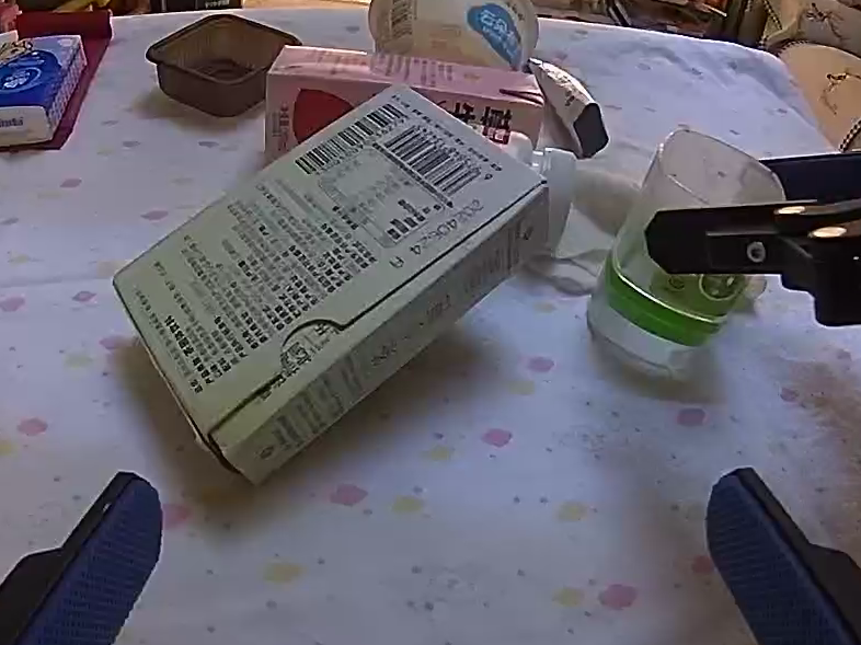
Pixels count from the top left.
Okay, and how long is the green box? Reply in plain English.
My estimate is 11.7 cm.
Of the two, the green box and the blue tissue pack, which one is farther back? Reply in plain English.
The blue tissue pack is the farther one.
